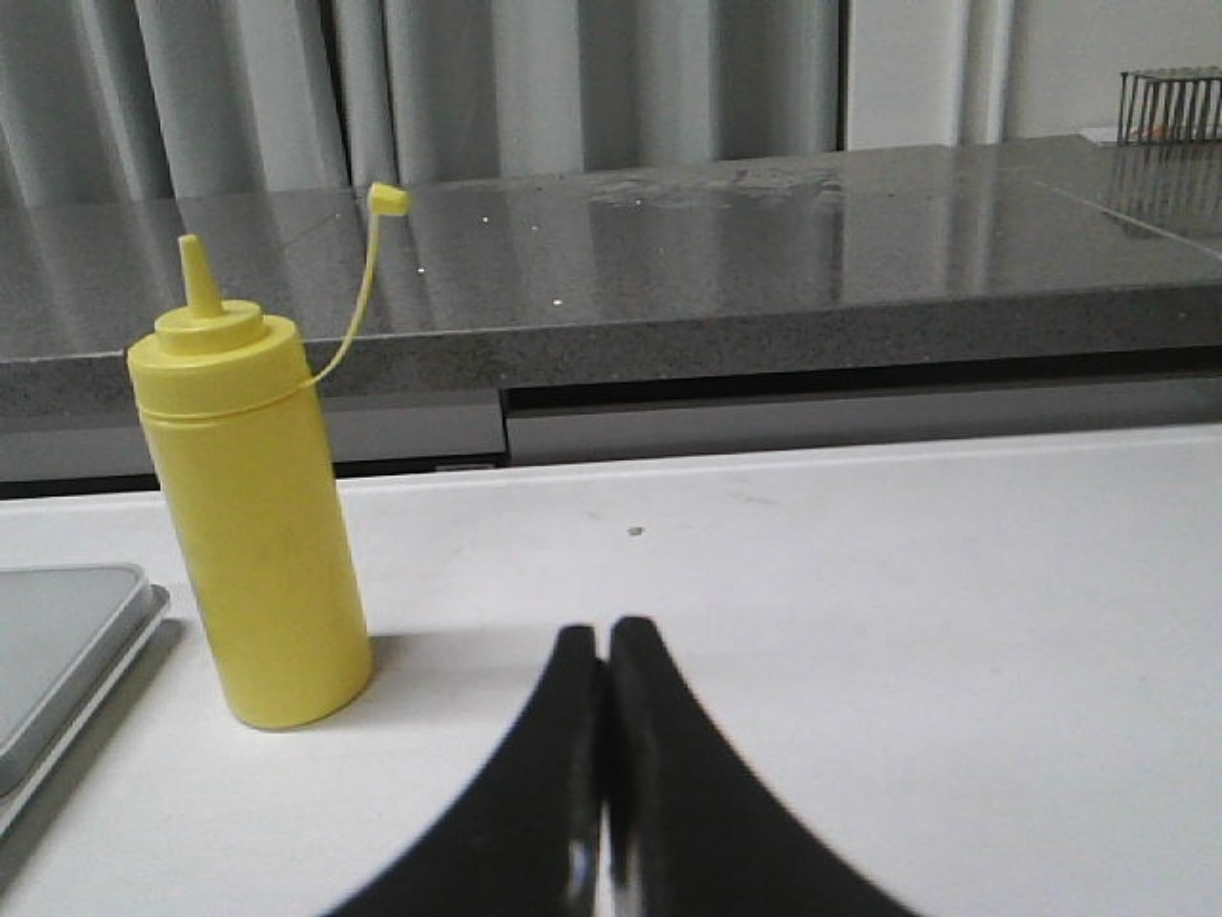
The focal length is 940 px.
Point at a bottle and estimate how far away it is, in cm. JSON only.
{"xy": [226, 400], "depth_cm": 33.5}
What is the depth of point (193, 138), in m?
1.14
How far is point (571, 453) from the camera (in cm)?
62.2
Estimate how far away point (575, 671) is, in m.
0.10
